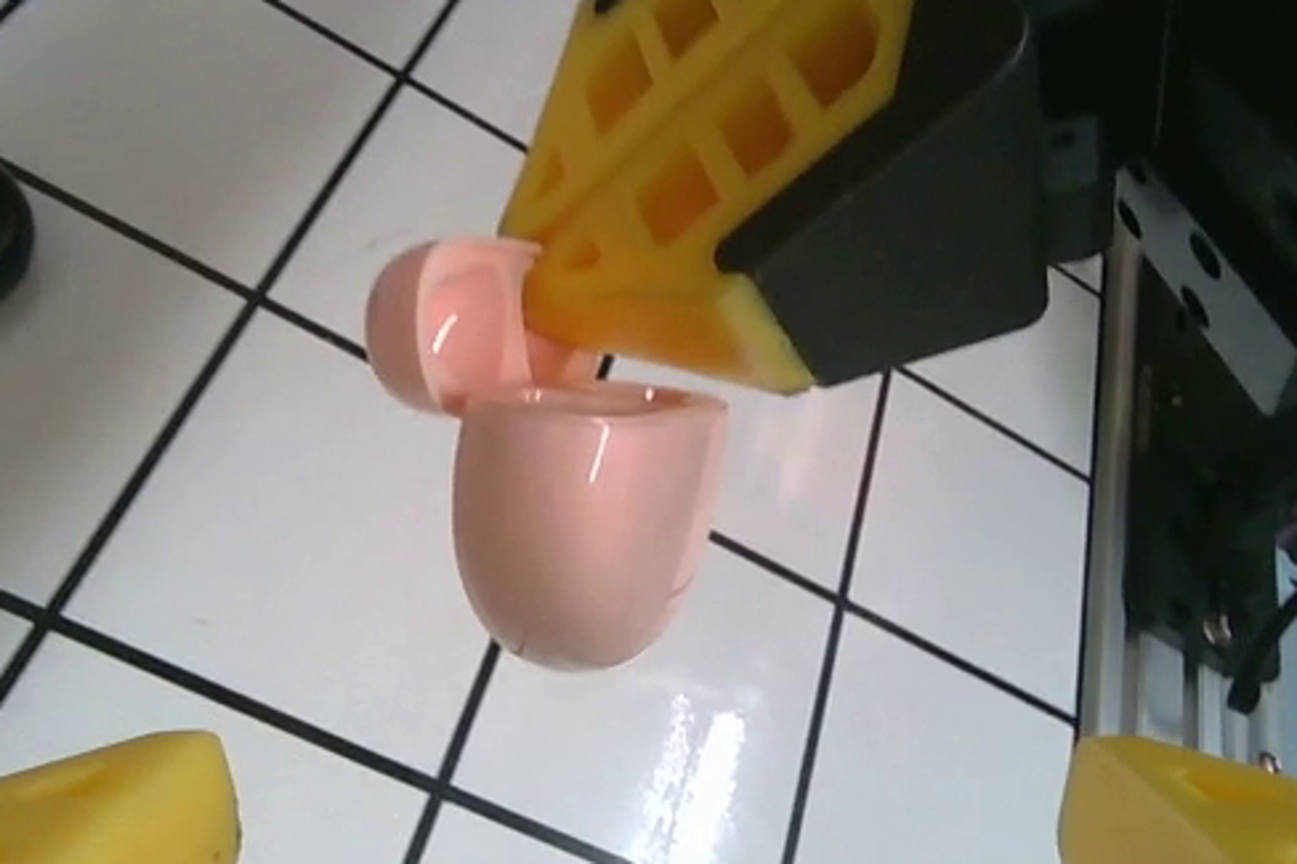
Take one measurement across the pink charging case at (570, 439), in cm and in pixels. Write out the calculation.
Real size ≈ 5.0 cm
Endpoints: (488, 240), (653, 638)
Apparent size = √((653 - 488)² + (638 - 240)²) = 431 px
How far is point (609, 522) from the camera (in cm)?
10.5
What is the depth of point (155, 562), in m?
0.25
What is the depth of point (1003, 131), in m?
0.10
